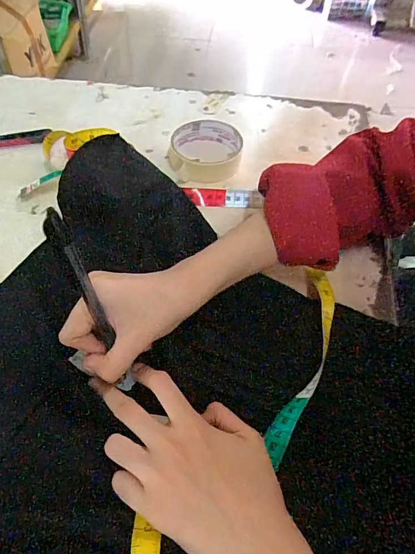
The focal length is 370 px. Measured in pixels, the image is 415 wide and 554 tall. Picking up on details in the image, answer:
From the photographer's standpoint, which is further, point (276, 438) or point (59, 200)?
point (59, 200)

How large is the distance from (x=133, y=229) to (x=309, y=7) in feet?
8.607

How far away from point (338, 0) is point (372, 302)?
2556 millimetres

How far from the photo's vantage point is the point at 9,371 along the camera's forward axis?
0.291 meters

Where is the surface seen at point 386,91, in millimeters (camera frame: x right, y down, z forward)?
(833, -854, 2124)

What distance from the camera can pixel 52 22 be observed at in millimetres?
1790

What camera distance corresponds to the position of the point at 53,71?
1585mm

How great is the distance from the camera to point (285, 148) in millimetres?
499

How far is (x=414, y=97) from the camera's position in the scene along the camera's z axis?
2135 millimetres

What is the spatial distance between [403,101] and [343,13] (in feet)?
2.311

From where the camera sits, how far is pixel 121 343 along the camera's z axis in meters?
0.266

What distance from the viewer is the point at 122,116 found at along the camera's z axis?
51.6 centimetres

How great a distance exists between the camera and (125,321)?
10.65 inches

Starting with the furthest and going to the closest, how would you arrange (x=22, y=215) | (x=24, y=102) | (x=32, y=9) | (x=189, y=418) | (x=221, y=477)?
(x=32, y=9)
(x=24, y=102)
(x=22, y=215)
(x=189, y=418)
(x=221, y=477)

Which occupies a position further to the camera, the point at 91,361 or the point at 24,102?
the point at 24,102

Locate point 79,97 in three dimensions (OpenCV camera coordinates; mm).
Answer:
(-184, -239, 541)

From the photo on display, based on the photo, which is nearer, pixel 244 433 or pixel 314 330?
pixel 244 433

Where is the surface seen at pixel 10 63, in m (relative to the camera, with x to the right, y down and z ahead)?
(-0.740, -0.758, 1.417)

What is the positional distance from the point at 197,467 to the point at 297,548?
6.9 cm

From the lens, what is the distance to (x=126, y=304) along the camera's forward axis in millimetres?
273

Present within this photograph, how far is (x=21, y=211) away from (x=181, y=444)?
0.308 m

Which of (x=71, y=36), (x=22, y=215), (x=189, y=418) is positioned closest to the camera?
(x=189, y=418)

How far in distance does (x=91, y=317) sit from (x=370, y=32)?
2.690m
